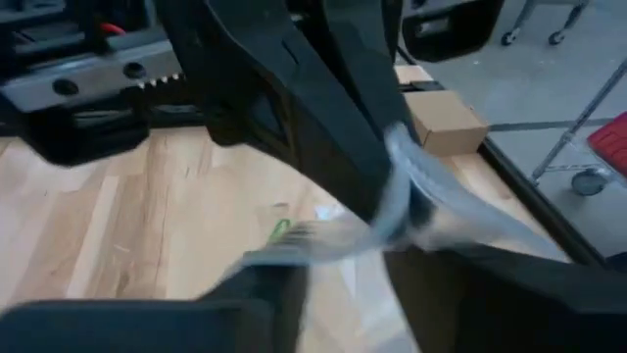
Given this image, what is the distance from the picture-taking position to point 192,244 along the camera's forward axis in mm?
343

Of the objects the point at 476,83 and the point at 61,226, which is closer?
the point at 61,226

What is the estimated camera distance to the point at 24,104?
95mm

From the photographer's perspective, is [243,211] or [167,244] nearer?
[167,244]

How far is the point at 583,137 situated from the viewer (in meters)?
1.188

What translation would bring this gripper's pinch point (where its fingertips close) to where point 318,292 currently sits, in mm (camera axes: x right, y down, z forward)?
(-7, 96, 208)

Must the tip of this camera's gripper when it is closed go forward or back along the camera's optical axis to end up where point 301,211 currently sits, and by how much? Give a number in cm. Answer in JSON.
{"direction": "forward", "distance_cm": 27.9}

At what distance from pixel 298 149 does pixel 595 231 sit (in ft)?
5.872

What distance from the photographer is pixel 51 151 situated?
10.6 cm

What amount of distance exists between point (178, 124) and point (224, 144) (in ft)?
1.346

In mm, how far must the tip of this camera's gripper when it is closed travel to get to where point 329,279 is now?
235

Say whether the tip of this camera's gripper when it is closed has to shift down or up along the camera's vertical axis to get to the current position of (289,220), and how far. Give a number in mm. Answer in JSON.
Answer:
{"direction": "down", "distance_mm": 31}

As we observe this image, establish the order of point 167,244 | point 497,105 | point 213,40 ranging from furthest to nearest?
point 497,105, point 167,244, point 213,40

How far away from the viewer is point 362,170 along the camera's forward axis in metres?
0.062

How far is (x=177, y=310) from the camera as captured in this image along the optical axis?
36 mm

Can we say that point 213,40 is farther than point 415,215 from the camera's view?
Yes

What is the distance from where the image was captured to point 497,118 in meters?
2.024

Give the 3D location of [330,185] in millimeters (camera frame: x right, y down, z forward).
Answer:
(4, 2, 78)

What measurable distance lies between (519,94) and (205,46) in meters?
2.737

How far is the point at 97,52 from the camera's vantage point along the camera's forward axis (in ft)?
0.329

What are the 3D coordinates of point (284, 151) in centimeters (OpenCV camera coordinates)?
(-0.9, -0.8, 9.3)

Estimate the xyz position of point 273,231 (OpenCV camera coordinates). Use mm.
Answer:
(-47, 61, 361)

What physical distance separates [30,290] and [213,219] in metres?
0.174

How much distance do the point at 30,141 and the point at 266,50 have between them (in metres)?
0.084

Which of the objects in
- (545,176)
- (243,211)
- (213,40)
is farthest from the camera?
(545,176)

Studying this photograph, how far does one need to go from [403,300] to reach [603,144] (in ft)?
4.691

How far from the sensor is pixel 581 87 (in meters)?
2.459
